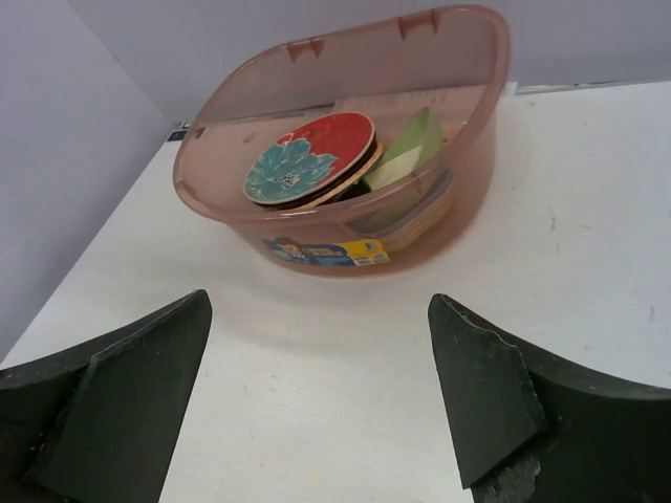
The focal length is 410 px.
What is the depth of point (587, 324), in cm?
37.8
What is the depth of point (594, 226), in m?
0.43
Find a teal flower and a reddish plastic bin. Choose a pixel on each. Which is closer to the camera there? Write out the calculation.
Teal flower: pixel (285, 173), depth ≈ 60.6 cm
Reddish plastic bin: pixel (455, 47), depth ≈ 51.6 cm
Comparison: 51.6 < 60.6
Answer: reddish plastic bin
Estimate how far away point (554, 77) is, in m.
0.58
